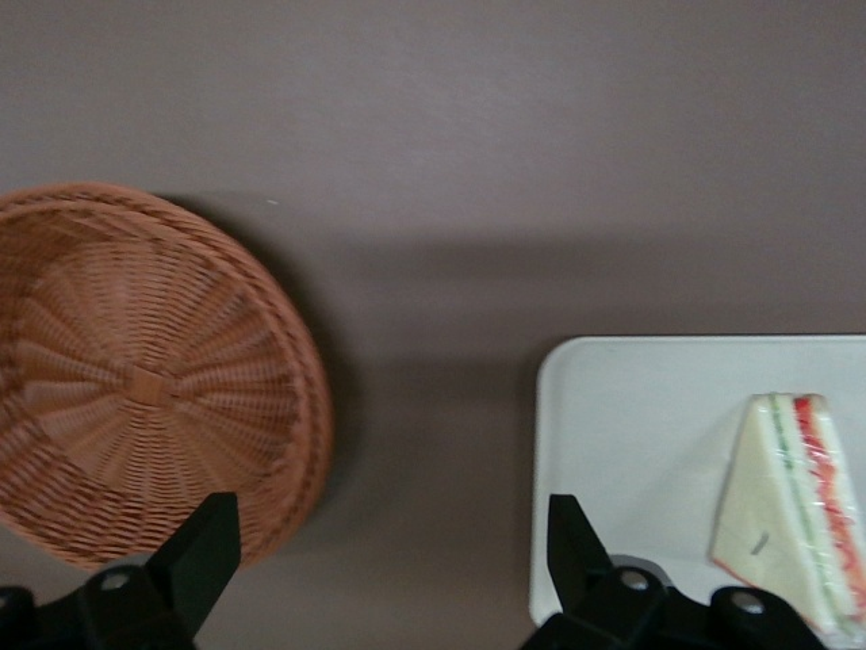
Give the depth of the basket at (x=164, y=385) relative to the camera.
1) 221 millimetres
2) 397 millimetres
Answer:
2)
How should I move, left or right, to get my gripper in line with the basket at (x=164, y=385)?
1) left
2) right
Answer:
1)
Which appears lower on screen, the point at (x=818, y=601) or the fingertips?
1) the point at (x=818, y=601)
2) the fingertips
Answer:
1)
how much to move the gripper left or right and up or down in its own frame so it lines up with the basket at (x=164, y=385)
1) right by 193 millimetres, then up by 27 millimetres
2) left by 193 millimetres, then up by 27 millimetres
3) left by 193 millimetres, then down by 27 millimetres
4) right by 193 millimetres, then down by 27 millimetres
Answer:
3)
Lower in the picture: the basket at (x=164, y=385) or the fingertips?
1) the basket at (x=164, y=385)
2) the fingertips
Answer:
2)
